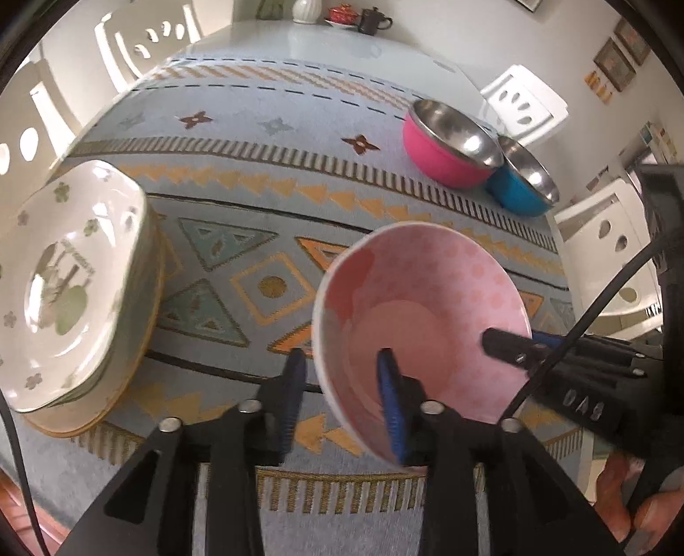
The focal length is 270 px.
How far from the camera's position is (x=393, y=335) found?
0.548 ft

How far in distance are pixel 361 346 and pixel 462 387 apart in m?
0.07

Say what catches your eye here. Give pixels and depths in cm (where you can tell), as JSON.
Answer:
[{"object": "blue patterned cloth", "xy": [263, 177], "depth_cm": 21.1}, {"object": "dark teapot", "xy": [373, 19]}, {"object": "blue steel bowl", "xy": [521, 183], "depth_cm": 22.9}, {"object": "pink steel bowl", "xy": [451, 146], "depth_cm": 20.4}]

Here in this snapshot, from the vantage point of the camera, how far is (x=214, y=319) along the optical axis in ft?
0.50

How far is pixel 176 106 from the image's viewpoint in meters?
0.23

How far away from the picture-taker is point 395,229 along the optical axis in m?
0.14

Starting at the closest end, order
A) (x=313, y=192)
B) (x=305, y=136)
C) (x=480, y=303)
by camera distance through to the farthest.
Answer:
(x=480, y=303) → (x=313, y=192) → (x=305, y=136)

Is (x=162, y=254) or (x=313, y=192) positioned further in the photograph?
(x=313, y=192)

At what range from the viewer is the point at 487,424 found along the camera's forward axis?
69 mm

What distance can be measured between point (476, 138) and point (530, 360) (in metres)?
0.25

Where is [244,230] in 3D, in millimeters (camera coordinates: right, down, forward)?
(-71, -35, 185)

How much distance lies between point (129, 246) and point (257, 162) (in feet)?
0.47

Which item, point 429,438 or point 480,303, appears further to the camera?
point 480,303

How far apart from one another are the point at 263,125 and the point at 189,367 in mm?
240

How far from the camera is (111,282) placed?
109mm

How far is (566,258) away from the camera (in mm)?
294

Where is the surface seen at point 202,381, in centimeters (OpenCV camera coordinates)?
(-8.3, 6.1, 13.6)

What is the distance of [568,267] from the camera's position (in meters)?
0.29
